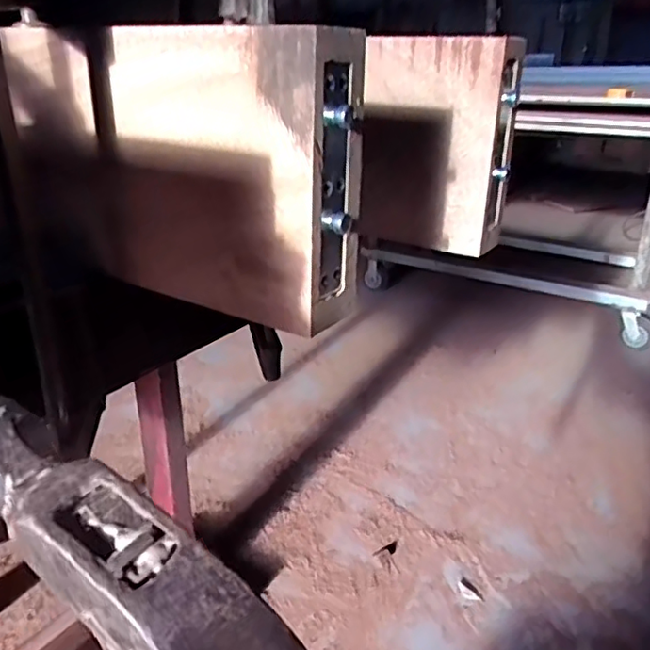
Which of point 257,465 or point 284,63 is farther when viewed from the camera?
point 257,465

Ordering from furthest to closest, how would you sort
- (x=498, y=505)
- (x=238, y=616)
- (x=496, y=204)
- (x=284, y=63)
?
(x=498, y=505) → (x=496, y=204) → (x=284, y=63) → (x=238, y=616)

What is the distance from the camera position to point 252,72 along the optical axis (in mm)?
309

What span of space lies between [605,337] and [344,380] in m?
0.904

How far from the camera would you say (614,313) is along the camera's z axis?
196.0cm

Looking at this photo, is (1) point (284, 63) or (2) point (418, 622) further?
(2) point (418, 622)

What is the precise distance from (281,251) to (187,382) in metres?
1.516

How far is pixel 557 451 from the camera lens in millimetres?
1535

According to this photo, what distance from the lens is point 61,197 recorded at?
42.9 centimetres

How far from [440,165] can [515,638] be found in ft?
3.032

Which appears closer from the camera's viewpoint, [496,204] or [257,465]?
[496,204]

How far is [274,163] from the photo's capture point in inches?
12.58

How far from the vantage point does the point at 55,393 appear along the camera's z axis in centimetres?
38.8

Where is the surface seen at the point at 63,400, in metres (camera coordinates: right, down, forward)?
(-0.169, 0.049, 0.399)

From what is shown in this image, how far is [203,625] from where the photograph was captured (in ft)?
0.430

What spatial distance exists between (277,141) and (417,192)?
8.14 inches

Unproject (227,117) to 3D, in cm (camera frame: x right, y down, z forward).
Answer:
(-5.2, -11.0, 32.6)

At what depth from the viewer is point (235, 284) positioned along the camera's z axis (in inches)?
14.36

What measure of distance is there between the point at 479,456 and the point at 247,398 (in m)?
0.642

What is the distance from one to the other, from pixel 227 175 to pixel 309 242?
61 mm

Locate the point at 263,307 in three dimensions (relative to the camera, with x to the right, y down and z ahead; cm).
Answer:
(-3.6, -1.0, 35.9)

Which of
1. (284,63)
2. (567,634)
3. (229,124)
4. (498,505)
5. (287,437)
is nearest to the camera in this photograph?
(284,63)

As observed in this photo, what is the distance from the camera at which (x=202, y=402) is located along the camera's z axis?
1683 mm
